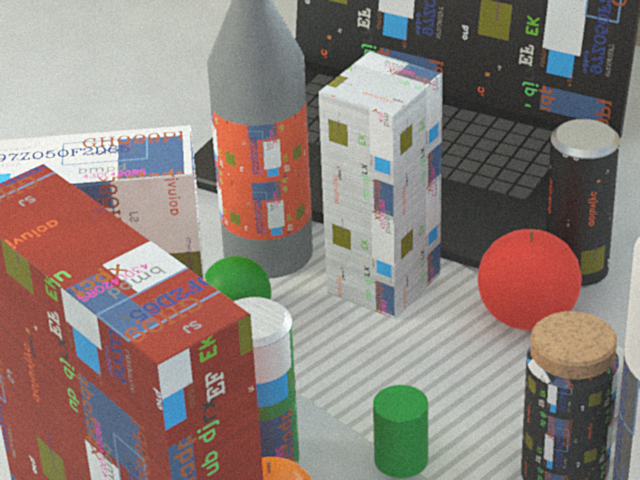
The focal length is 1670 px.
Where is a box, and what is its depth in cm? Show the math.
Location: (382, 182)
Opposite edges: (380, 55), (380, 313)
Size in pixels = 313 - 55 = 258 px
Real size ≈ 20.7 cm
Depth = focal length · real size / size in pixels = 1670 · 20.7 / 258 = 134.0 cm
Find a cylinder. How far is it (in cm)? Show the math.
Location: (400, 431)
Opposite edges: (373, 431), (427, 431)
Size in pixels = 427 - 373 = 54 px
Real size ≈ 3.8 cm
Depth = focal length · real size / size in pixels = 1670 · 3.8 / 54 = 117.5 cm
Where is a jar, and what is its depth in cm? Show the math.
Location: (569, 398)
Opposite edges: (524, 394), (615, 398)
Size in pixels = √((615 - 524)² + (398 - 394)²) = 91 px
Real size ≈ 6.0 cm
Depth = focal length · real size / size in pixels = 1670 · 6.0 / 91 = 110.1 cm
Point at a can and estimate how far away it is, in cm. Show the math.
Location: (583, 193)
Opposite edges: (575, 256), (587, 119)
Size in pixels = √((587 - 575)² + (256 - 119)²) = 138 px
Real size ≈ 11.1 cm
Depth = focal length · real size / size in pixels = 1670 · 11.1 / 138 = 134.3 cm
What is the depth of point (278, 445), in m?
1.163
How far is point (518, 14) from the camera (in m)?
1.515
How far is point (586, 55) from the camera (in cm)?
149.8
